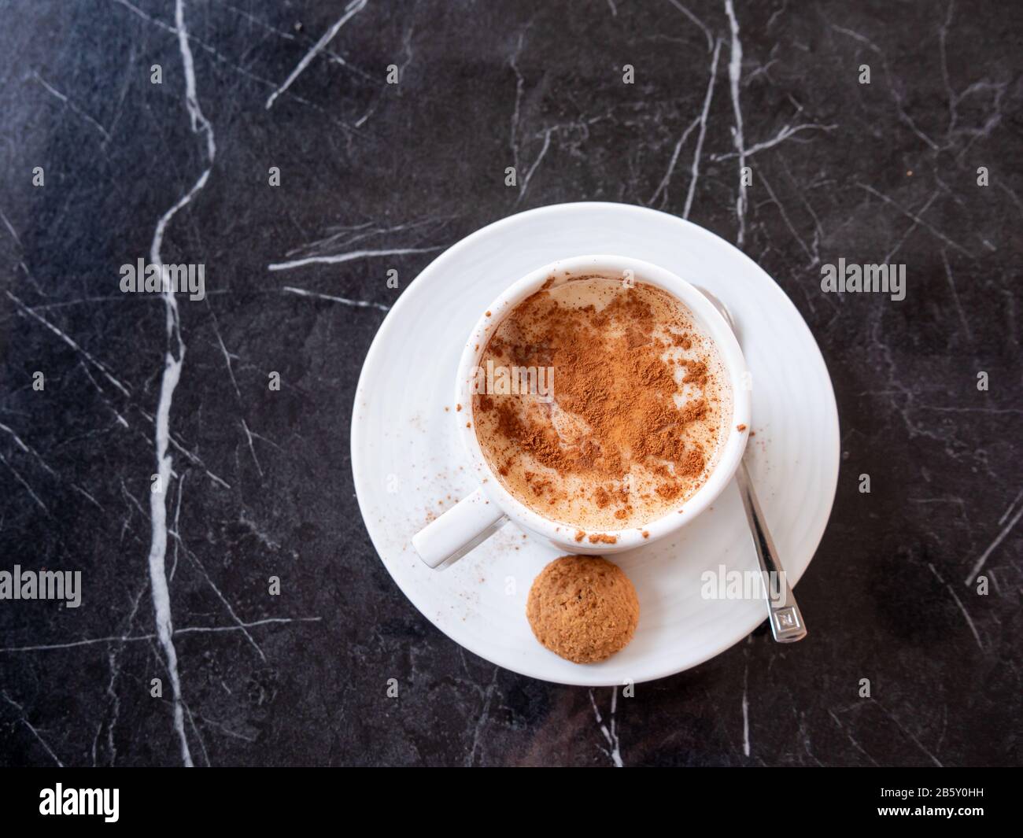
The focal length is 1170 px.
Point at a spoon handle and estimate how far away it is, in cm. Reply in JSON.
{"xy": [770, 568], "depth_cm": 36.2}
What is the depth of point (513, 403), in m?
0.362
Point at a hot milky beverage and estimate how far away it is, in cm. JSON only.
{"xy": [602, 404], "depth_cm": 35.9}
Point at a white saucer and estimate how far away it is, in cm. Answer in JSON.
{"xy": [511, 562], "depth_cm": 37.8}
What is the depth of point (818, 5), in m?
0.436
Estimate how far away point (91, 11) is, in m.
0.448
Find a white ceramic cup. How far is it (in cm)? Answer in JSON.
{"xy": [492, 489], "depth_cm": 34.2}
